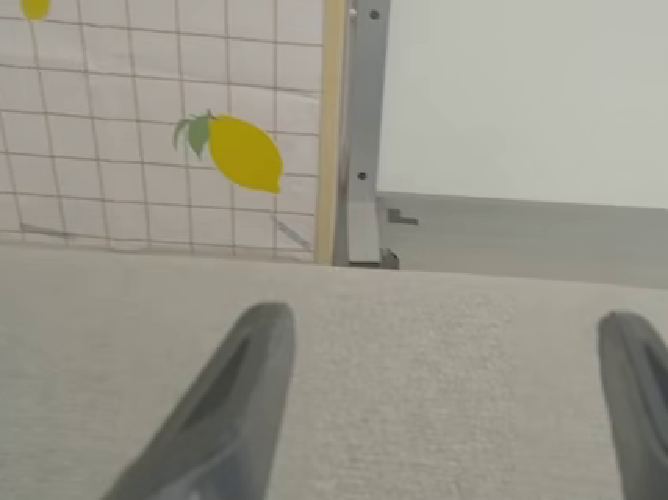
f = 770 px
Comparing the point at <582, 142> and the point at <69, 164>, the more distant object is the point at <582, 142>.
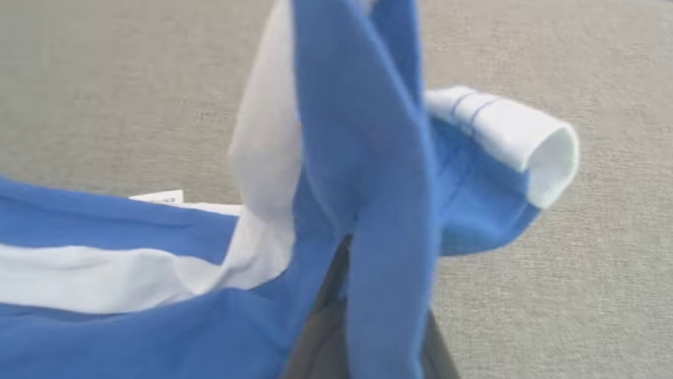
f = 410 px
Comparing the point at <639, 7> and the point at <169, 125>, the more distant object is the point at <639, 7>.
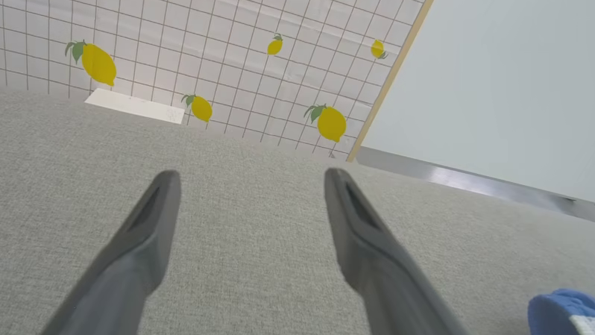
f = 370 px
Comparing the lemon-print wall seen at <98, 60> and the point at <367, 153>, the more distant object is the point at <367, 153>.
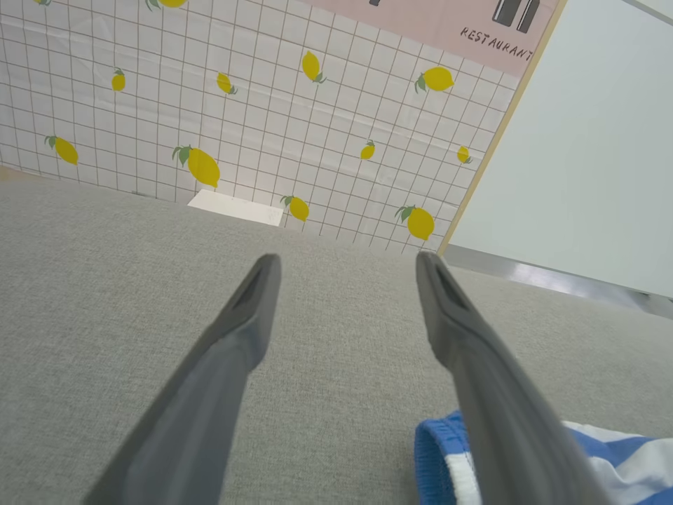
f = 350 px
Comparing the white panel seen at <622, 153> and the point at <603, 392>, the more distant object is the white panel seen at <622, 153>.
